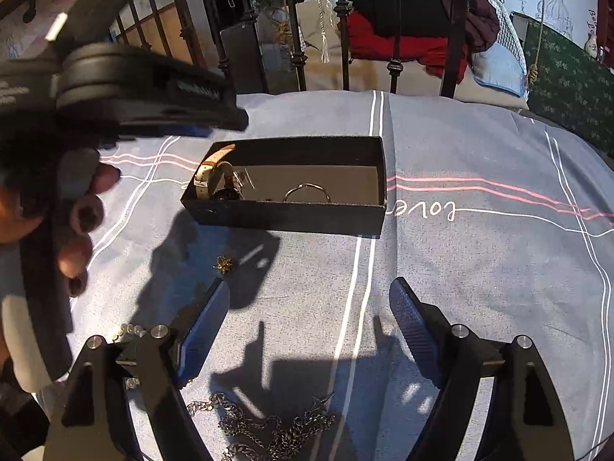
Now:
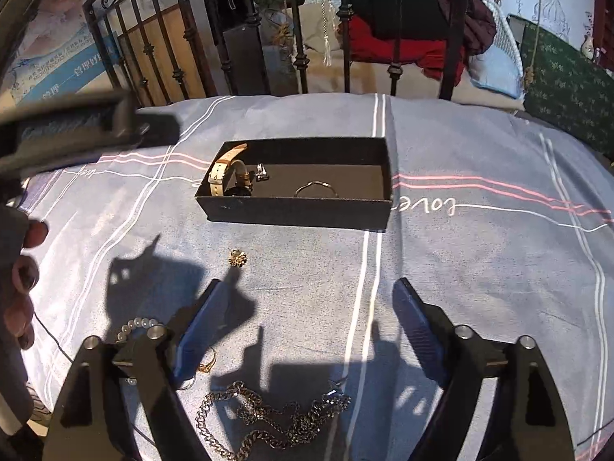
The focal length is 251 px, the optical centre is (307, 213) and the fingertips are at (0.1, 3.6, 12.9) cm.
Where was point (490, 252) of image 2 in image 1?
[492, 261]
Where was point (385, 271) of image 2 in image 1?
[377, 281]
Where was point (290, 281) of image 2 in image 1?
[276, 291]
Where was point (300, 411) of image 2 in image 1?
[281, 426]
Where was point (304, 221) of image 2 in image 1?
[293, 226]
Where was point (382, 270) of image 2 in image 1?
[374, 280]
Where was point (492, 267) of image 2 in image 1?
[494, 278]
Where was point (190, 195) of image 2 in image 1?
[178, 197]
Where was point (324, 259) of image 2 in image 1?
[312, 267]
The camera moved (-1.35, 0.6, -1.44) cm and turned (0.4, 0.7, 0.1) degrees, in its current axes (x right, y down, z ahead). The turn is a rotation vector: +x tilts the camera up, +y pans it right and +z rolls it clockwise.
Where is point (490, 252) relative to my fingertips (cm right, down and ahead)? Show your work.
In image 1: (492, 261)
Lens distortion: too large to triangulate
Estimated depth ≈ 19.3 cm
Right of the camera ≈ 17.8 cm
Down from the camera ≈ 3.8 cm
From the fingertips = (right, down, depth) - fingertips = (17.8, 3.8, 19.3) - (0.1, 3.6, 12.9) = (17.7, 0.2, 6.4) cm
Between the fingers? no
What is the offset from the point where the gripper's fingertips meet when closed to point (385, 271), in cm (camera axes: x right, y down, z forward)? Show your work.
In image 1: (377, 281)
Lens distortion: small
Without the rotation = (377, 281) rotated by (-0.4, -0.7, -0.1) degrees = (374, 283)
Disparity in y = 283 - 271 = 12 px
Pixels from centre = 283 - 213 = 70 px
Depth = (focal length * move down - pixels from centre * move ahead) / disparity = (251 * 0.6 - 70 * (-1.44)) / 12 = (150.6 - (-100.8)) / 12 = 251.4 / 12 = 20.9 cm
Right of the camera ≈ 6.9 cm
Down from the camera ≈ 5.2 cm
From the fingertips = (right, down, depth) - fingertips = (6.9, 5.2, 20.9) - (0.1, 3.6, 12.9) = (6.8, 1.6, 8.0) cm
Between the fingers? no
